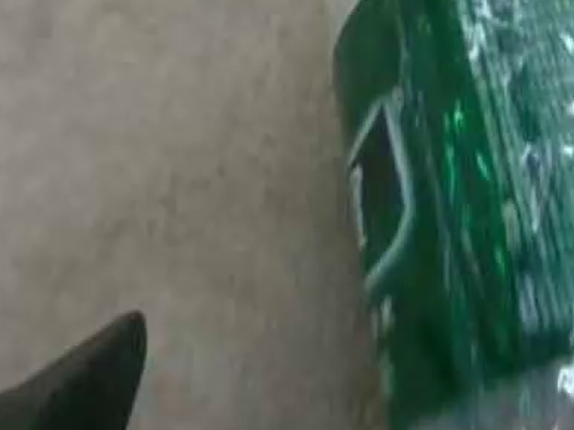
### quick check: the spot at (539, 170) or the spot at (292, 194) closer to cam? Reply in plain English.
Looks like the spot at (539, 170).

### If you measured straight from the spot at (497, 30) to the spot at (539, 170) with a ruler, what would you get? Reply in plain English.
Close to 18 millimetres.

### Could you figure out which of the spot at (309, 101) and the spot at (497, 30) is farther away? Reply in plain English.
The spot at (309, 101), it's more distant.

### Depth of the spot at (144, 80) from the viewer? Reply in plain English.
Its depth is about 161 millimetres.

